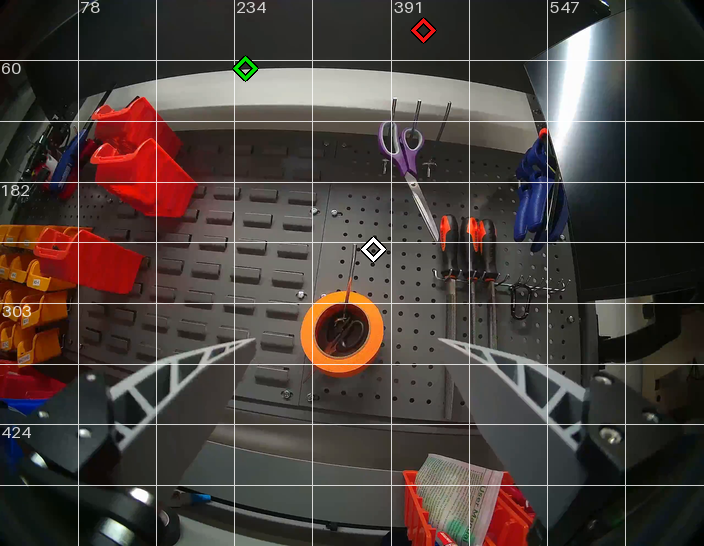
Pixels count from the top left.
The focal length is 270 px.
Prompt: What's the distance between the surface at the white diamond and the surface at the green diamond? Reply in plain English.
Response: From the surface at the white diamond to the surface at the green diamond it is 550 millimeters.

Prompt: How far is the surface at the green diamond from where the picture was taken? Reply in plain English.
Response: The surface at the green diamond has a depth from the camera of 576 millimeters.

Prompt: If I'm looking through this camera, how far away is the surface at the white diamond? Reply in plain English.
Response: From the lens, the surface at the white diamond is about 454 millimeters away.

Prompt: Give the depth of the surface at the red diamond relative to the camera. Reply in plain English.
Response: From the lens, the surface at the red diamond is about 438 millimeters away.

